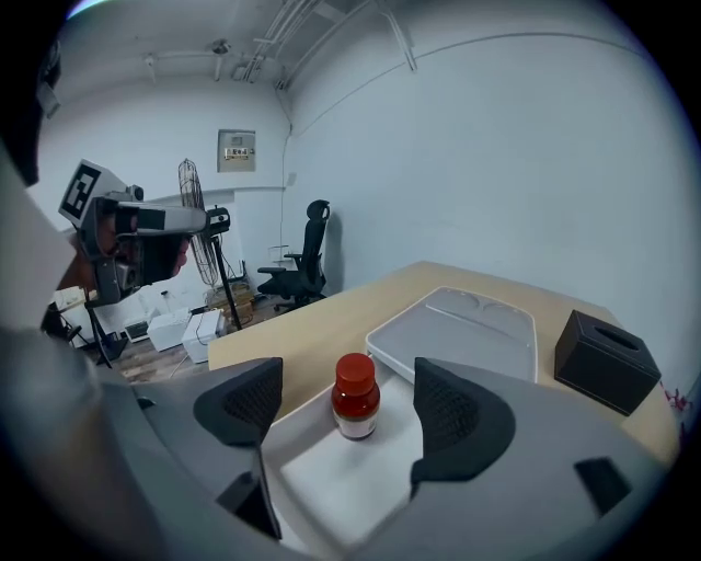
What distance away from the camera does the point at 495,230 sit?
636 mm

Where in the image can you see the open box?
[329,483]

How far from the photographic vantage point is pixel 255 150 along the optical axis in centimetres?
158.9

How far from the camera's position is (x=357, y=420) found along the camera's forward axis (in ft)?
0.376

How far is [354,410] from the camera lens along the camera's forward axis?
0.114 m

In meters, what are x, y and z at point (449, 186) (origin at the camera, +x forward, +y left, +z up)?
(0.746, -0.533, 0.483)

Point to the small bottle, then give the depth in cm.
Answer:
(356, 397), 11.6 cm

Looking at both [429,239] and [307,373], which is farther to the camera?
[429,239]

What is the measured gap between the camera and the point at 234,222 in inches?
68.35

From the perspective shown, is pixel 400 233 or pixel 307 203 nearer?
pixel 400 233

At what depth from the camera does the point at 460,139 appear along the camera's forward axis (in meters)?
0.614

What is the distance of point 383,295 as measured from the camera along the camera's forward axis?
0.511m

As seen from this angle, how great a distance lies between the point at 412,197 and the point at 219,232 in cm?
119.3

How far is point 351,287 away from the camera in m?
1.554

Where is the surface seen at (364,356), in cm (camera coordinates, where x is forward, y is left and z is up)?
(13.1, -1.2, -6.7)

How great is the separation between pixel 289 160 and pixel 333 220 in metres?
1.243

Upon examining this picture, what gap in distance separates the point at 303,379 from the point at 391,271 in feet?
3.418

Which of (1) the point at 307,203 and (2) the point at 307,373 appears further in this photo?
(1) the point at 307,203

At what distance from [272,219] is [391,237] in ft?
5.497
